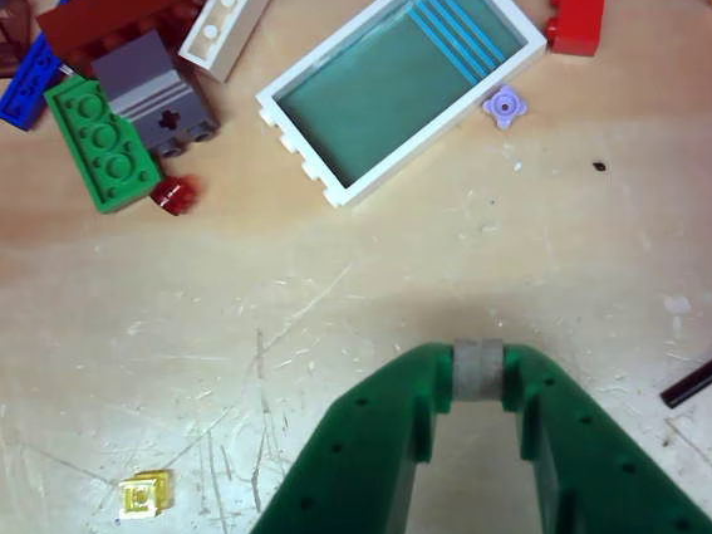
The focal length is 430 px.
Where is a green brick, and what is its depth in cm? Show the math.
Pixel: (118, 170)
Edges: (72, 77), (133, 200)
Span in pixels = √((133 − 72)² + (200 − 77)²) = 137 px
Actual span ≈ 5.1 cm
Depth = focal length × actual span / span in pixels = 430 × 5.1 / 137 = 16.0 cm
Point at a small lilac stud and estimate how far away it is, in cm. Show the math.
Pixel: (504, 104)
Edges: (494, 116), (518, 95)
Span in pixels = √((518 − 494)² + (116 − 95)²) = 32 px
Actual span ≈ 1.1 cm
Depth = focal length × actual span / span in pixels = 430 × 1.1 / 32 = 14.8 cm
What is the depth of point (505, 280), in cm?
15.1
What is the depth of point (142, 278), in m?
0.16
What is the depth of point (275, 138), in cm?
16.0
